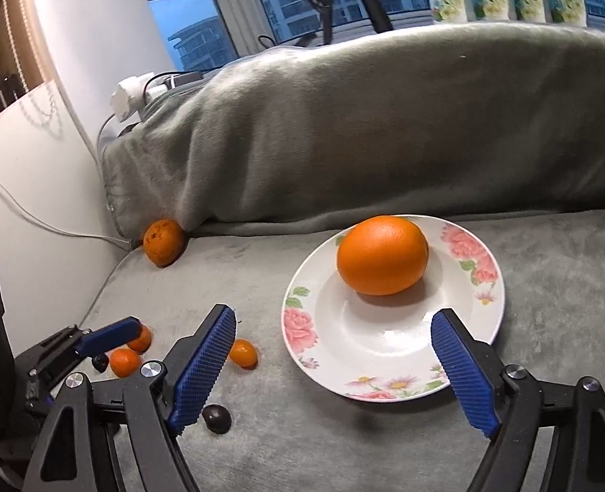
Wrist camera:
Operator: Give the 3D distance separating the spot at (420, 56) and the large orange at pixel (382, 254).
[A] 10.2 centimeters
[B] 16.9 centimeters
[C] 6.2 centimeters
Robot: B
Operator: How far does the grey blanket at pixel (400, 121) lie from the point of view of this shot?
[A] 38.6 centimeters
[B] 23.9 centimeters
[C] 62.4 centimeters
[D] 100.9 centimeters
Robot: B
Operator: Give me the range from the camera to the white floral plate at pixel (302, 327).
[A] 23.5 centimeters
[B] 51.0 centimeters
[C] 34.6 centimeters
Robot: A
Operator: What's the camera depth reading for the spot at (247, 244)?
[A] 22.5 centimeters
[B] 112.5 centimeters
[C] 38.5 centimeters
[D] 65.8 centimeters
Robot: C
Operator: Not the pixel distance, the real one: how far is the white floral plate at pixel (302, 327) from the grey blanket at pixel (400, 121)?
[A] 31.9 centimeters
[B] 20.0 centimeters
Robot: B
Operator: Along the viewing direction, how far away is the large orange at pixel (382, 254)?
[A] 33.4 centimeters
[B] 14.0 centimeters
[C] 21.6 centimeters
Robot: C
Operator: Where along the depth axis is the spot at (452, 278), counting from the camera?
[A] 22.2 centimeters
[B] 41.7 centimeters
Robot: A
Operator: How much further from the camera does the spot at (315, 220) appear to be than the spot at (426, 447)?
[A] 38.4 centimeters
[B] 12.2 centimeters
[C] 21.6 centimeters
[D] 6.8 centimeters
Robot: C
